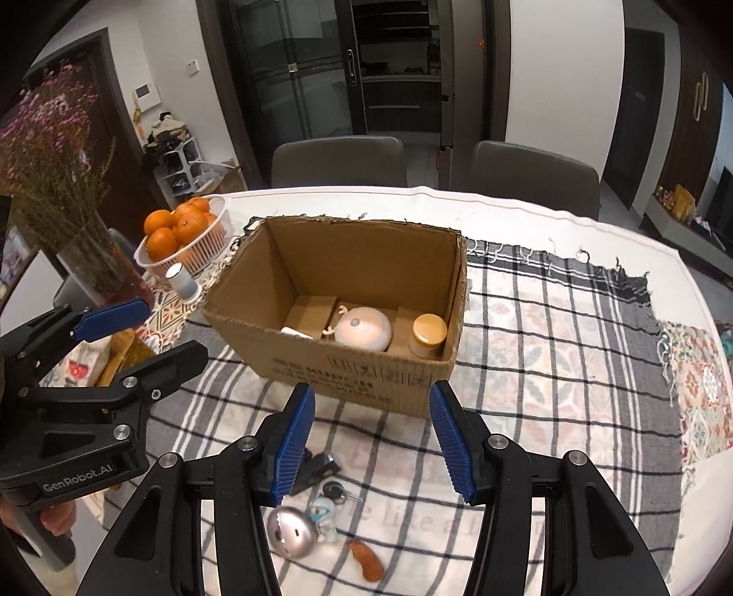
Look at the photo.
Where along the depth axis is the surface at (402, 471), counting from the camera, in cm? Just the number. 27
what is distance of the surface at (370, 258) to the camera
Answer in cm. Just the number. 32
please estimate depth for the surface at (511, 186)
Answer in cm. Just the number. 58
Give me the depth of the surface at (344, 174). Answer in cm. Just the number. 64
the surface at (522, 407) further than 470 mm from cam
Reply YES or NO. NO
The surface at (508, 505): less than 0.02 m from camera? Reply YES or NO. NO
